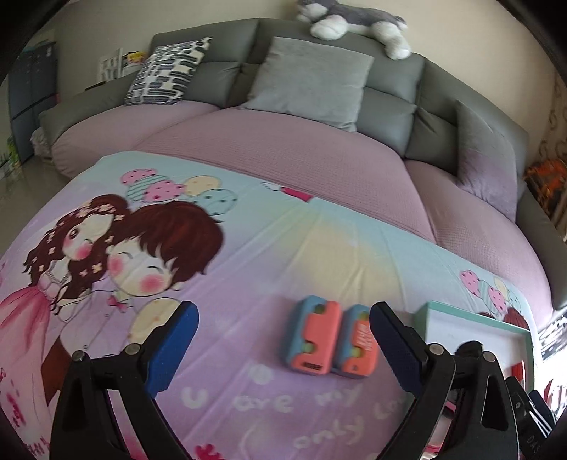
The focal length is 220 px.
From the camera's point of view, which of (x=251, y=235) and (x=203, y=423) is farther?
(x=251, y=235)

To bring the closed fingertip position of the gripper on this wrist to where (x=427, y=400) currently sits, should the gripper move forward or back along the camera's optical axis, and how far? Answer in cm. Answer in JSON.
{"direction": "back", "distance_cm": 9.0}

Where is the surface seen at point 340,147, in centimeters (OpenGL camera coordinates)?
(14.6, 24.6, -50.4)

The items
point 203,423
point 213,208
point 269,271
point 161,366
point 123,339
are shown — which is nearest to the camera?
point 161,366

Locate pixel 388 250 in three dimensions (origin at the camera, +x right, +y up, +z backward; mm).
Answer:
(145, -9, -274)

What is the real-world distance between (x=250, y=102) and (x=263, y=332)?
28.77 inches

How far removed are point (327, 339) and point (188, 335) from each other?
0.117 metres

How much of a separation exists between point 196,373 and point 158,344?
0.103m

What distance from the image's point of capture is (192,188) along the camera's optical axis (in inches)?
11.65

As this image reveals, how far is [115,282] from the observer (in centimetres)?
17.9

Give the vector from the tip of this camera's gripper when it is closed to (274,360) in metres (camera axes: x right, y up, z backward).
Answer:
(-0.007, -0.063, -0.035)

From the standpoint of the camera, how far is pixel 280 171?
38.7 centimetres

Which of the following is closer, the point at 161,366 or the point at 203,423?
the point at 161,366

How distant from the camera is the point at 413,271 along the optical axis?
0.833ft

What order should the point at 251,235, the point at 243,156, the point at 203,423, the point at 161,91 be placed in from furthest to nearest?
1. the point at 161,91
2. the point at 243,156
3. the point at 251,235
4. the point at 203,423

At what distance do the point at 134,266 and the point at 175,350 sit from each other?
0.164m

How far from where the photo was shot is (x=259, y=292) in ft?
0.675

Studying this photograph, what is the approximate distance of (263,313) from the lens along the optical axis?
0.630 feet

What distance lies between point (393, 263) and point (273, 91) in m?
0.664

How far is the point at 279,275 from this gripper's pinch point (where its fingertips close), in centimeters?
9.2

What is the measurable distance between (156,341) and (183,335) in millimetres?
20

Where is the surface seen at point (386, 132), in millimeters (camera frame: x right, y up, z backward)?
(402, 432, -694)

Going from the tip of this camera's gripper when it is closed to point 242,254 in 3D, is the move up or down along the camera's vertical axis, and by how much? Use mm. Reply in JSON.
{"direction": "up", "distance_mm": 24}

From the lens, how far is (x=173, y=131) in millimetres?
477

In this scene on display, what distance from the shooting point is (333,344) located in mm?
168

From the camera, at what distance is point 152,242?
0.719 ft

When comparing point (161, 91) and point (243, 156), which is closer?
point (243, 156)
